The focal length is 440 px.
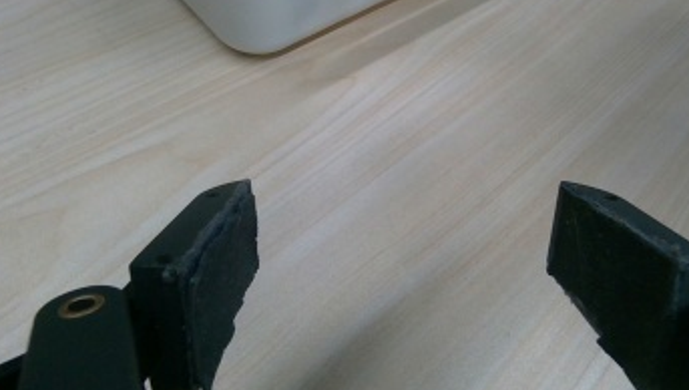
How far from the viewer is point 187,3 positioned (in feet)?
0.697

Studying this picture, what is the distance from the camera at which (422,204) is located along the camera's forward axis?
17.9 centimetres

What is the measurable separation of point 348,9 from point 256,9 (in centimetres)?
5.6

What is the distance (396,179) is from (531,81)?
0.319 feet

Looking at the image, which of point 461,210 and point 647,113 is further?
point 647,113

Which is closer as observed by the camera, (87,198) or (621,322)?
(621,322)

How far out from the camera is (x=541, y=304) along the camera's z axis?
16.2 cm

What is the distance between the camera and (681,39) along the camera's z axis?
24.5cm

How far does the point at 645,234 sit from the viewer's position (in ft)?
0.237

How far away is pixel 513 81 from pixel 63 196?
0.680 ft

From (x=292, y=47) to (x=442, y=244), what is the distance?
0.123 m

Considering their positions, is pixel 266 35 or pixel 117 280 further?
pixel 266 35

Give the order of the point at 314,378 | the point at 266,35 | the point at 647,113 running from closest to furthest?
the point at 314,378 → the point at 266,35 → the point at 647,113

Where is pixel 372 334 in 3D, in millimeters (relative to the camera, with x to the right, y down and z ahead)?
(10, 48, 152)

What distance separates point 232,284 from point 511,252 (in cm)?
12.3

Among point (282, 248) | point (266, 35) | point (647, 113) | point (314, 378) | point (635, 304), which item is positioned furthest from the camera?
point (647, 113)

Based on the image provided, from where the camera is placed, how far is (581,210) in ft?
0.283

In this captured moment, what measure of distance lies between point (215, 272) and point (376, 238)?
100 mm

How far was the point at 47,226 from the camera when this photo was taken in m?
0.163

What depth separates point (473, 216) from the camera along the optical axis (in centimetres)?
17.8

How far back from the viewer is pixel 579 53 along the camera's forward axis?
0.232 metres

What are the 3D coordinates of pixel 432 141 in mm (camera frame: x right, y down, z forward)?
(40, -24, 195)

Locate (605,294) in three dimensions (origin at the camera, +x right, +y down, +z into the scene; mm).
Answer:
(50, 19, 81)
